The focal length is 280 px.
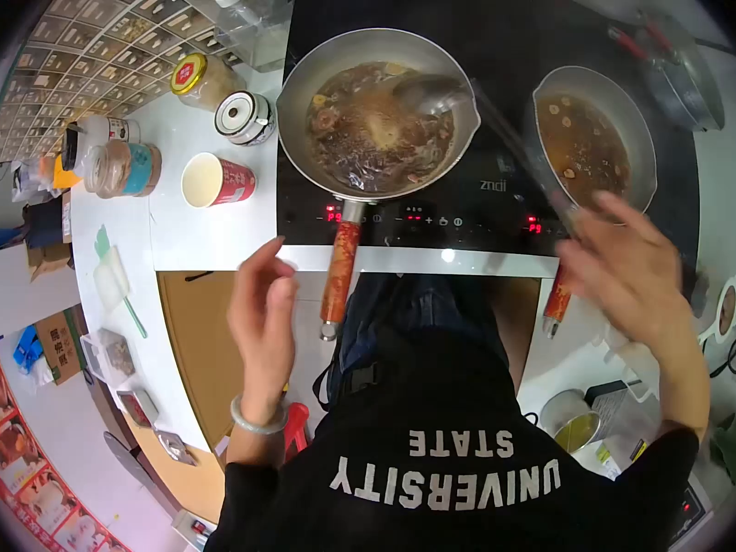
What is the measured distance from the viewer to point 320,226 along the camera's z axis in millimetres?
393

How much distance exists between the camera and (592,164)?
297 millimetres

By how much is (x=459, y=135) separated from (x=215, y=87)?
0.41 metres

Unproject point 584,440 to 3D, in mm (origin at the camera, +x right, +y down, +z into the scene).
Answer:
(503, 375, 423)

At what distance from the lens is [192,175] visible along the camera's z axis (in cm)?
35.2

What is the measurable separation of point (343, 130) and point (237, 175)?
0.19 metres

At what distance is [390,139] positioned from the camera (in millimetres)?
335

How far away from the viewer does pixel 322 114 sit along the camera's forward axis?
337 millimetres

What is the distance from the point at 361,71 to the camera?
12.35 inches

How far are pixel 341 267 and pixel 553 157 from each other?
33.4 centimetres

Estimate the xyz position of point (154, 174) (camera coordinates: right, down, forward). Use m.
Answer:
(-0.488, -0.236, 0.476)

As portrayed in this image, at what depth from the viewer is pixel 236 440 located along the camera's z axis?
10.98 inches

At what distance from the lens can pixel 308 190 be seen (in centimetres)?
37.9

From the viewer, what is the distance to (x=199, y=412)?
0.67 m

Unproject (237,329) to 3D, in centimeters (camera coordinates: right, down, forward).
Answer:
(-11.4, 4.5, 22.4)

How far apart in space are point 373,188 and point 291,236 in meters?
0.14
